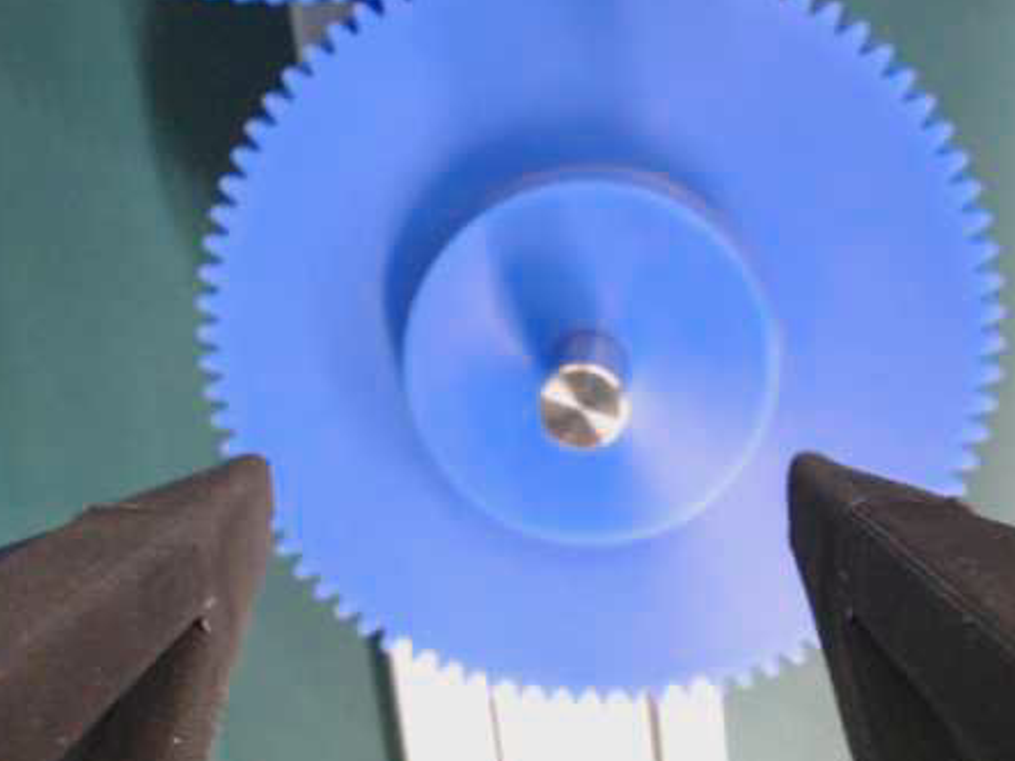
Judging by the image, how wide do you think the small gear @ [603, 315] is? 5.7 cm
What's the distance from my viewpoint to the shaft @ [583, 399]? 19.9 cm
